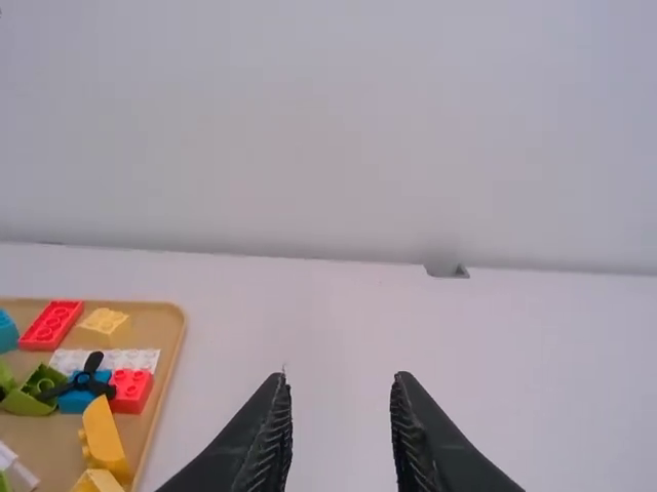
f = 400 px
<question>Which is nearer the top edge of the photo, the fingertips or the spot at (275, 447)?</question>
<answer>the fingertips</answer>
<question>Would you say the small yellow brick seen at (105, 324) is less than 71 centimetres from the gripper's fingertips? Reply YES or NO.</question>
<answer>YES</answer>
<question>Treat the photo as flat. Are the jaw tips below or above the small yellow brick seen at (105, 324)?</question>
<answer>below</answer>
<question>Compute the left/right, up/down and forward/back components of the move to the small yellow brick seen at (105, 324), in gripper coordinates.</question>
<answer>left 24.0 centimetres, down 17.7 centimetres, forward 26.4 centimetres</answer>
